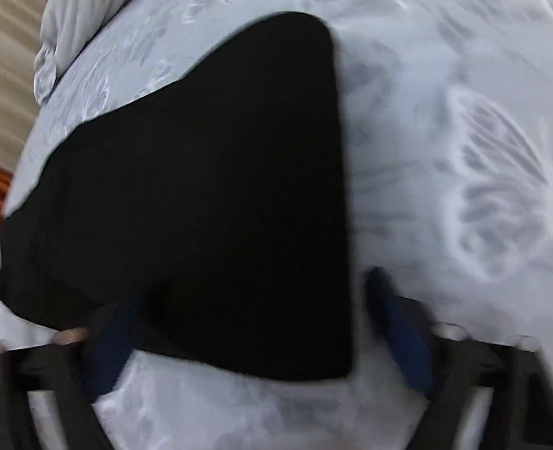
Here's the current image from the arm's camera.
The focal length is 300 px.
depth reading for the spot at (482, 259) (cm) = 8.7
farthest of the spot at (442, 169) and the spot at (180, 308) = spot at (180, 308)
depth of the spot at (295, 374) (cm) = 10.3
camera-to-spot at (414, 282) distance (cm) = 9.8
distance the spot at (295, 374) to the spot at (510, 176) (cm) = 11.1
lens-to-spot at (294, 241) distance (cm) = 11.2
